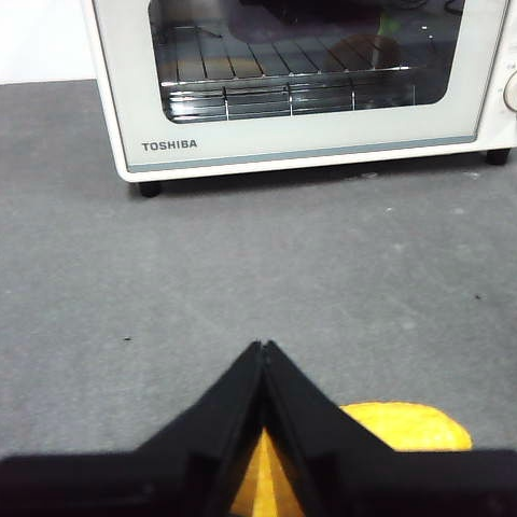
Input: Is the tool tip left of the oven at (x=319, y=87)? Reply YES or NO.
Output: YES.
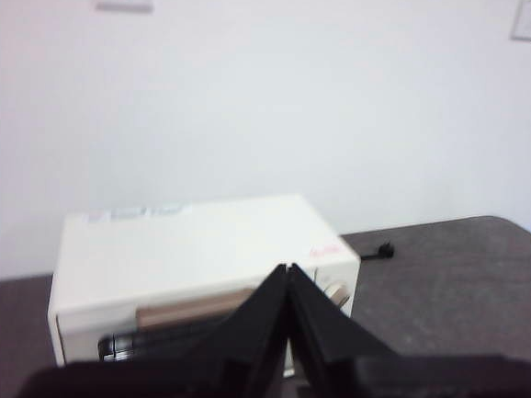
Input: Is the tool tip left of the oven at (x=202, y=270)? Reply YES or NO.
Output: NO.
